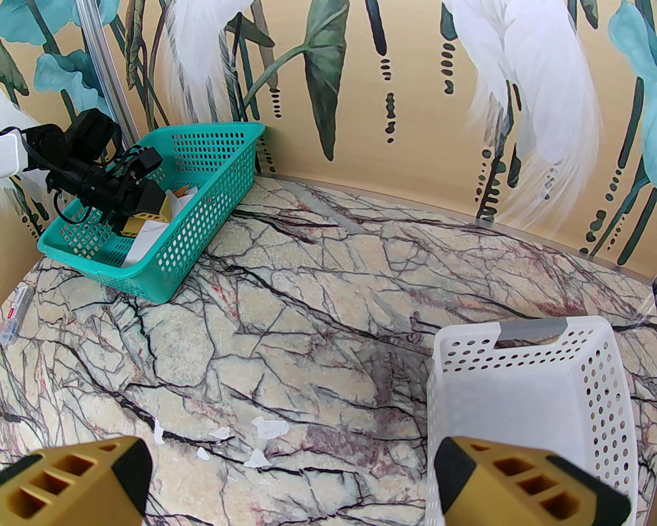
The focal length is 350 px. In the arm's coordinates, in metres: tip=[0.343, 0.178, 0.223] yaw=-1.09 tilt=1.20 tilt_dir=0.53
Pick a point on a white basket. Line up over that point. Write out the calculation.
White basket: at (560, 397)
Going straight down, the gripper lands at: (329, 487)
Gap right in the picture ≈ 0.257 m
Gap up in the picture ≈ 0.042 m
Picture right, in the arm's axes = (cos(yaw), sin(yaw)) = (cos(-1.09), sin(-1.09)) = (0.462, -0.887)
Picture up, in the arm's axes = (-sin(yaw), cos(yaw)) = (0.887, 0.462)
Move = gap right * picture right + gap up * picture up = 0.257 * (0.462, -0.887) + 0.042 * (0.887, 0.462) = (0.156, -0.209) m
Goal = tip + move = (0.343, 0.178) + (0.156, -0.209) = (0.499, -0.031) m
Length of the move = sqrt(0.156^2 + (-0.209)^2) = 0.261 m
Already lined up (within 0.02 m)? 0.261 >= 0.02, so no
